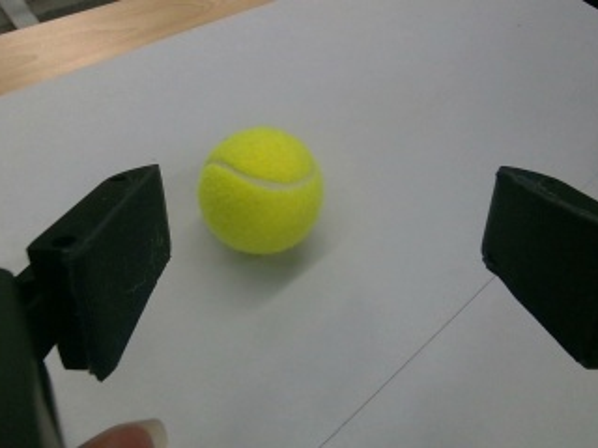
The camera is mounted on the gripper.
Does a 2 in opening suffice to grasp the yellow tennis ball across its width?
(1) Yes
(2) No
2
How far away from the viewer does the yellow tennis ball sit?
(1) 15 in
(2) 7 in
2
